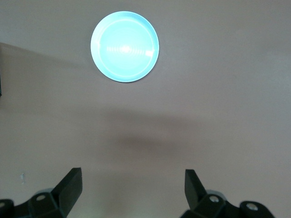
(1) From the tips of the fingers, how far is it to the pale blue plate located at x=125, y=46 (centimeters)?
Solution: 40.2
